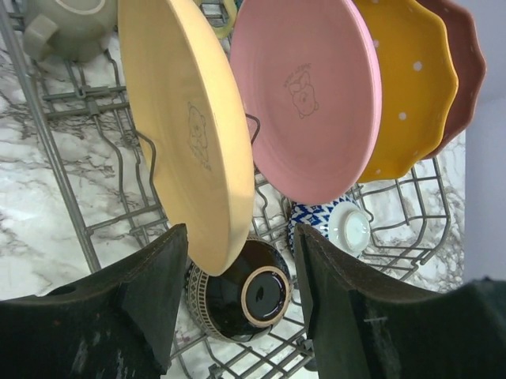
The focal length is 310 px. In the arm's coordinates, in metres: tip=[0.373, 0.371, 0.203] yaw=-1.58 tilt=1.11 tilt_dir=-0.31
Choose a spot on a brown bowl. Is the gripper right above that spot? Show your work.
Brown bowl: at (468, 58)
Where the gripper would land: (237, 232)
Offset right in the image: about 0.242 m
Offset up in the image: about 0.164 m
Image right, in the arm's axes = (cos(yaw), sin(yaw)) = (cos(-1.58), sin(-1.58)) = (-0.009, -1.000)
Image up, in the arm's axes = (-sin(yaw), cos(yaw)) = (1.000, -0.009)
Move = offset right * image right + offset up * image up = 0.242 * (-0.009, -1.000) + 0.164 * (1.000, -0.009) = (0.162, -0.243) m
New position = tip + move = (0.373, 0.371) + (0.162, -0.243) = (0.535, 0.128) m
Distance to move = sqrt(0.162^2 + (-0.243)^2) = 0.292 m
Lined up (within 0.02 m)? 0.292 >= 0.02, so no
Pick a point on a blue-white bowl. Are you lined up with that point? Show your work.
Blue-white bowl: at (340, 220)
Where the gripper would land: (237, 232)
Offset right in the image: about 0.194 m
Offset up in the image: about 0.018 m
Image right, in the arm's axes = (cos(yaw), sin(yaw)) = (cos(-1.58), sin(-1.58)) = (-0.009, -1.000)
Image up, in the arm's axes = (-sin(yaw), cos(yaw)) = (1.000, -0.009)
Move = offset right * image right + offset up * image up = 0.194 * (-0.009, -1.000) + 0.018 * (1.000, -0.009) = (0.016, -0.194) m
New position = tip + move = (0.373, 0.371) + (0.016, -0.194) = (0.389, 0.177) m
Distance to move = sqrt(0.016^2 + (-0.194)^2) = 0.195 m
Lined up (within 0.02 m)? 0.195 >= 0.02, so no
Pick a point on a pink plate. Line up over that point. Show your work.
Pink plate: at (304, 59)
Where the gripper would land: (237, 232)
Offset right in the image: about 0.091 m
Offset up in the image: about 0.150 m
Image right, in the arm's axes = (cos(yaw), sin(yaw)) = (cos(-1.58), sin(-1.58)) = (-0.009, -1.000)
Image up, in the arm's axes = (-sin(yaw), cos(yaw)) = (1.000, -0.009)
Move = offset right * image right + offset up * image up = 0.091 * (-0.009, -1.000) + 0.150 * (1.000, -0.009) = (0.149, -0.092) m
New position = tip + move = (0.373, 0.371) + (0.149, -0.092) = (0.522, 0.279) m
Distance to move = sqrt(0.149^2 + (-0.092)^2) = 0.175 m
Lined up before moving (within 0.02 m)? 0.175 >= 0.02, so no
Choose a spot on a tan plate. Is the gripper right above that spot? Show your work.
Tan plate: at (188, 144)
Where the gripper would land: (237, 232)
Offset right in the image: about 0.004 m
Offset up in the image: about 0.073 m
Image right, in the arm's axes = (cos(yaw), sin(yaw)) = (cos(-1.58), sin(-1.58)) = (-0.009, -1.000)
Image up, in the arm's axes = (-sin(yaw), cos(yaw)) = (1.000, -0.009)
Move = offset right * image right + offset up * image up = 0.004 * (-0.009, -1.000) + 0.073 * (1.000, -0.009) = (0.073, -0.005) m
New position = tip + move = (0.373, 0.371) + (0.073, -0.005) = (0.446, 0.366) m
Distance to move = sqrt(0.073^2 + (-0.005)^2) = 0.073 m
Lined up (within 0.02 m)? 0.073 >= 0.02, so no
